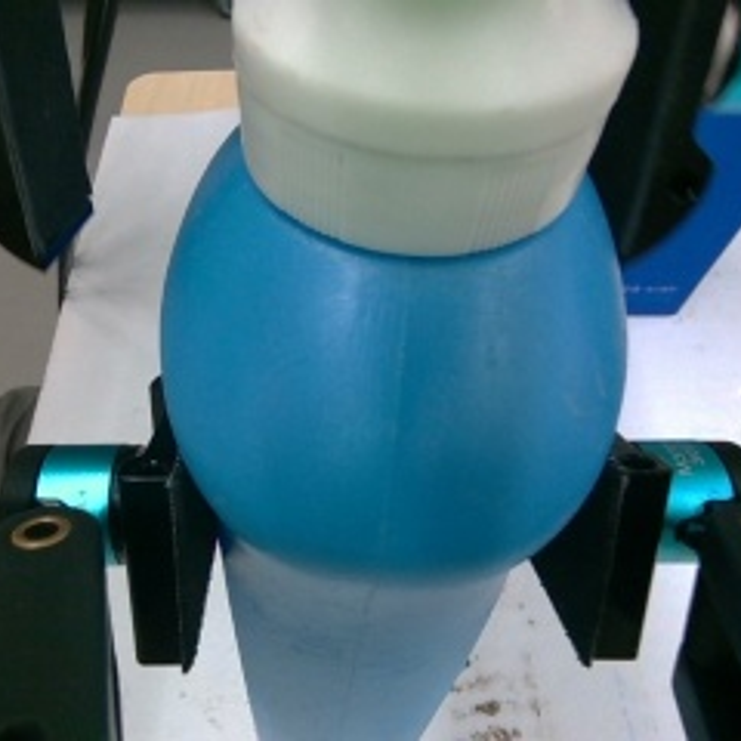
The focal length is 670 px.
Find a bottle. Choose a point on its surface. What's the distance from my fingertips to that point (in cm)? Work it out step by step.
Where the fingertips would meet: pixel (345, 408), depth ≈ 11.2 cm
Bottle: pixel (396, 310), depth ≈ 5.4 cm
Forward = object depth − fingertip depth = 5.4 − 11.2 = -5.8 cm
Right of the fingertips ≈ 0.0 cm
Down from the fingertips ≈ -1.1 cm
Straight-line distance = √(forward² + right² + down²) = √((-5.8)² + 0.0² + (-1.1)²) = 5.9 cm
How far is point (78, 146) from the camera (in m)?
0.101
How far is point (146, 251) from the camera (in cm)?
46.0
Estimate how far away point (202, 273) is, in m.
0.062
